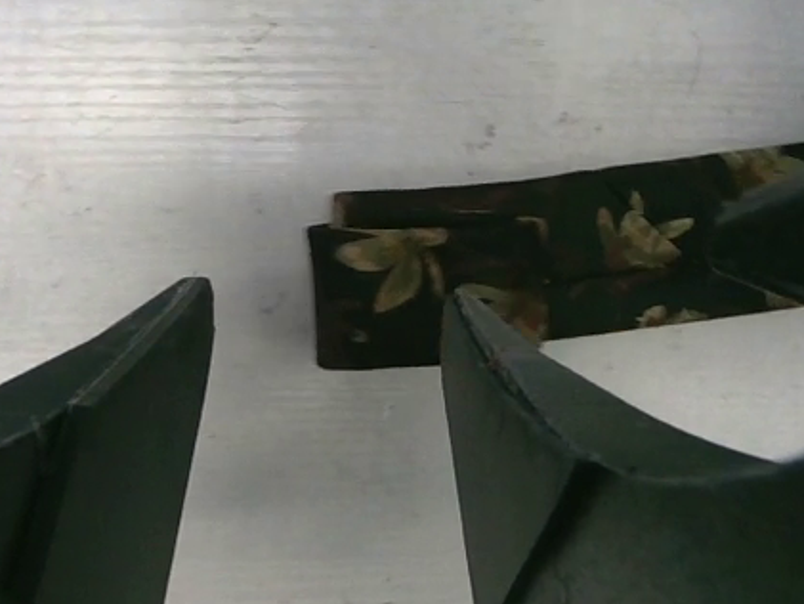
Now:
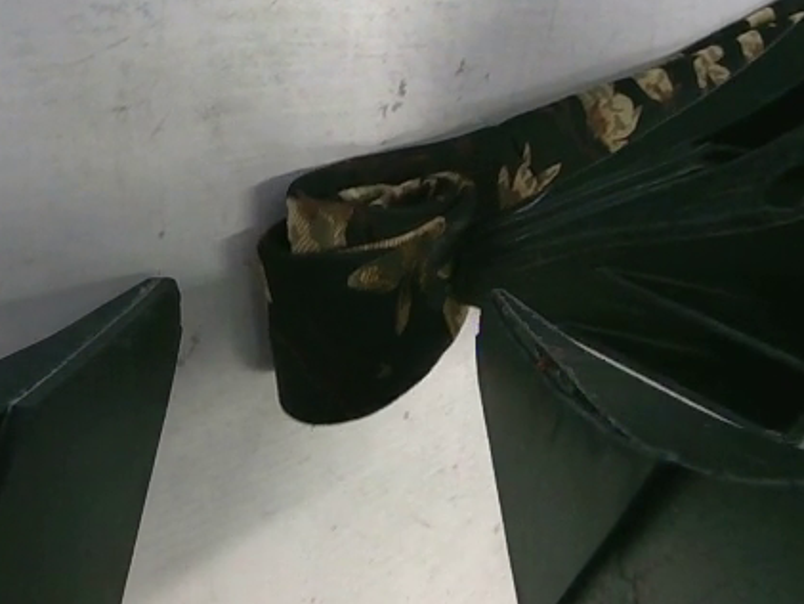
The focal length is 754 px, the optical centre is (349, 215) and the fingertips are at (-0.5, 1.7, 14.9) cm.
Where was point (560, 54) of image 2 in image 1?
[708, 114]
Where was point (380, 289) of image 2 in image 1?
[361, 268]
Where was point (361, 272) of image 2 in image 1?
[344, 249]
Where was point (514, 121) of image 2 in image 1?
[618, 169]
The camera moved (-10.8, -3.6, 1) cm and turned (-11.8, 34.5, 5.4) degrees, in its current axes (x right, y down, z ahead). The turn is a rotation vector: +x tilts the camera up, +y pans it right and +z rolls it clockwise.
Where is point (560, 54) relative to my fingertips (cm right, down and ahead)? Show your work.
In image 1: (708, 114)
Lens distortion: small
With the camera's turn undone = (708, 114) rotated by (11.8, -34.5, -5.4) degrees = (215, -51)
Parallax in x = 215 - 560 = -345 px
Pixels from centre = 215 - 349 = -134 px
Depth = (focal length × move right - pixels from centre × move ahead) / parallax = (754 × (-10.8) - (-134) × 1) / (-345) = (-8143.2 - (-134)) / (-345) = -8009.2 / (-345) = 23.2 cm
Right of the camera = (x - centre x) × depth / focal length = (560 - 349) × 23.2 / 754 = 6.5 cm
Down from the camera = (y - centre y) × depth / focal length = (54 - 215) × 23.2 / 754 = -5.0 cm
Offset = (right, down, depth) - fingertips = (6.5, -5.0, 23.2) - (-0.5, 1.7, 14.9) = (7.0, -6.7, 8.3) cm
Would the fingertips close on that exact spot? no
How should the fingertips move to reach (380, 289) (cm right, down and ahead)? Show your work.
In image 1: (361, 268)
Lens distortion: small
With the camera's turn undone = (361, 268) rotated by (11.8, -34.5, -5.4) degrees = (-157, 125)
Parallax in x = -157 - 380 = -537 px
Pixels from centre = -157 - 349 = -506 px
Depth = (focal length × move right - pixels from centre × move ahead) / parallax = (754 × (-10.8) - (-506) × 1) / (-537) = (-8143.2 - (-506)) / (-537) = -7637.2 / (-537) = 14.2 cm
Right of the camera = (x - centre x) × depth / focal length = (380 - 349) × 14.2 / 754 = 0.6 cm
Down from the camera = (y - centre y) × depth / focal length = (289 - 215) × 14.2 / 754 = 1.4 cm
Offset = (right, down, depth) - fingertips = (0.6, 1.4, 14.2) - (-0.5, 1.7, 14.9) = (1.1, -0.3, -0.7) cm
Would the fingertips close on that exact spot? yes
